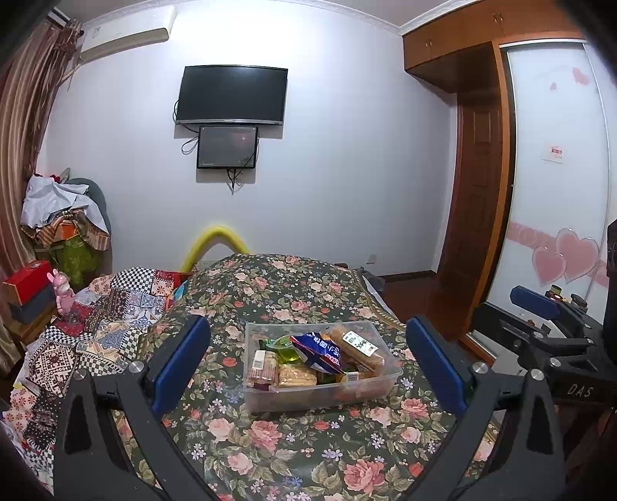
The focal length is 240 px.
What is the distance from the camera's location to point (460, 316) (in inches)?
65.47

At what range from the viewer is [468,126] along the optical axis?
166.4 centimetres

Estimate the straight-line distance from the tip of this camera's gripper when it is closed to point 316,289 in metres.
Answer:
0.689

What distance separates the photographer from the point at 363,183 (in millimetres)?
1802

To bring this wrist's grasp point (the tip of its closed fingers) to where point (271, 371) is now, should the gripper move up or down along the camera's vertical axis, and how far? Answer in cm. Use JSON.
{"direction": "down", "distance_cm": 14.2}

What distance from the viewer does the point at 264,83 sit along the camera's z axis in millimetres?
1280

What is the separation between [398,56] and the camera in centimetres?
148.6

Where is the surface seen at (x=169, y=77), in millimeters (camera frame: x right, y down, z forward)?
(-972, -1191, 1097)

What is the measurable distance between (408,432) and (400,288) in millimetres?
1971

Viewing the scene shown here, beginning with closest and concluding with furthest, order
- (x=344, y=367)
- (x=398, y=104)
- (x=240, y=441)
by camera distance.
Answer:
(x=240, y=441) < (x=344, y=367) < (x=398, y=104)

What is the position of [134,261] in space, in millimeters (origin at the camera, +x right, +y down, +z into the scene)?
(-1315, 96, 1431)

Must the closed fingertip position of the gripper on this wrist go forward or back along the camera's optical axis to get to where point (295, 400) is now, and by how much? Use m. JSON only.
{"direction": "forward", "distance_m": 0.175}

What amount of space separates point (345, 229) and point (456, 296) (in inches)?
51.29

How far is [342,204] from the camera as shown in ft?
5.926

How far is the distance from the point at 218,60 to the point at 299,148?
3.006ft

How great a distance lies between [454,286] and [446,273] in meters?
0.168

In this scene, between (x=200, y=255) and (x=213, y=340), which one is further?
(x=200, y=255)

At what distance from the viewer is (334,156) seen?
65.32 inches

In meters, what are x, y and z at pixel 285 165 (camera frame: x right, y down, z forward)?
(-0.164, -0.586, 1.579)

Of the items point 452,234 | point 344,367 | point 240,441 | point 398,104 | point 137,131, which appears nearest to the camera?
point 240,441

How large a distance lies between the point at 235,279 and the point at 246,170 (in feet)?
3.333

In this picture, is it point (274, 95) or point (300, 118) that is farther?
point (300, 118)

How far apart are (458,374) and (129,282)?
1.191 meters

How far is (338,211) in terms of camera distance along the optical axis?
1.816 meters

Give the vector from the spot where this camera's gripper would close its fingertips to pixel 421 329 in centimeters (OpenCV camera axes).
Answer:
(5.2, 0.3, -3.3)

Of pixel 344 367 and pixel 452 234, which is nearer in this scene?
pixel 344 367

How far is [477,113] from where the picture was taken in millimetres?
1507
